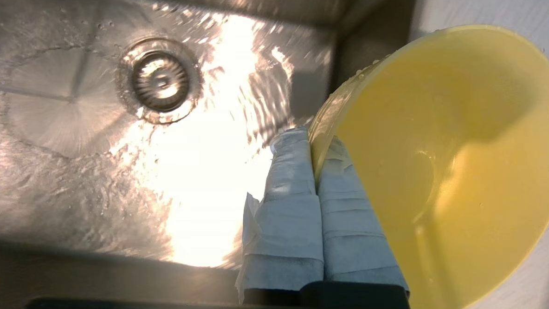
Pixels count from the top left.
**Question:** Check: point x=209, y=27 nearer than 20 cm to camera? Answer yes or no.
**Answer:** No.

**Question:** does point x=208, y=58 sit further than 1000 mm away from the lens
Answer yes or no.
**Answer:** No.

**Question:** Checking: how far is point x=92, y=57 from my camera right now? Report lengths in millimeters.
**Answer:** Approx. 436 mm.

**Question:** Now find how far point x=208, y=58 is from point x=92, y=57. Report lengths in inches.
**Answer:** Approx. 6.6 in.

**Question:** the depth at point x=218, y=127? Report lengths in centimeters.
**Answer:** Approx. 45.4 cm.

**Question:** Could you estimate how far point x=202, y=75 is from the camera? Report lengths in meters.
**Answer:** Approx. 0.447 m.

